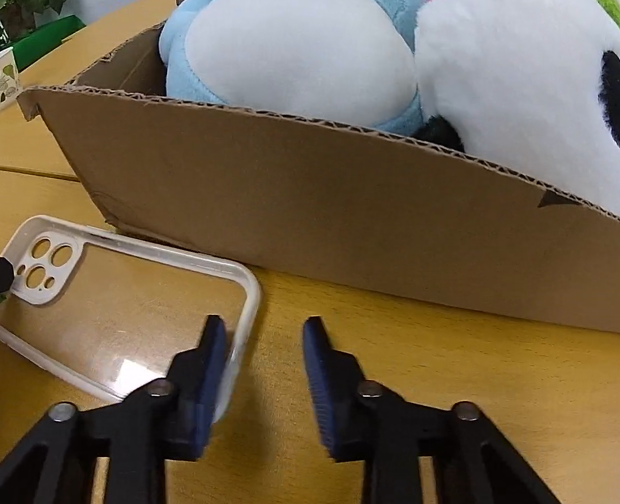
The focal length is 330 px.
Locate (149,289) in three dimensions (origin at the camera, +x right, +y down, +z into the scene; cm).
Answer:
(-7.8, 1.9, 14.8)

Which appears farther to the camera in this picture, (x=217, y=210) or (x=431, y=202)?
(x=217, y=210)

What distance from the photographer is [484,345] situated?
0.148 meters

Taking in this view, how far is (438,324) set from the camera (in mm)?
153

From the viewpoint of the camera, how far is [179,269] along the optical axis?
6.16 inches

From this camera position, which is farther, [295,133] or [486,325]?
[486,325]

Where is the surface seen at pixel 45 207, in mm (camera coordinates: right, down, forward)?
(-186, -30, 177)

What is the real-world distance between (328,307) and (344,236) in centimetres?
4.7

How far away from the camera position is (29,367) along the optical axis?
0.376ft

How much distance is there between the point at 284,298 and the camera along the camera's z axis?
0.156 meters

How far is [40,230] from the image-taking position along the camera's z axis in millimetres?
160

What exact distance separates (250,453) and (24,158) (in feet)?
1.002

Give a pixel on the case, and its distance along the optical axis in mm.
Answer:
(117, 299), 143 mm

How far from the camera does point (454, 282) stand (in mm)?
133

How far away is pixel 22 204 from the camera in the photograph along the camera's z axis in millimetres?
178

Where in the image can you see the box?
(347,223)

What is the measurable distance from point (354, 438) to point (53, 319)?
0.156 m

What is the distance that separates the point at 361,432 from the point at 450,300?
0.094 metres

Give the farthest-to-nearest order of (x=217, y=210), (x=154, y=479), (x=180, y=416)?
1. (x=217, y=210)
2. (x=180, y=416)
3. (x=154, y=479)
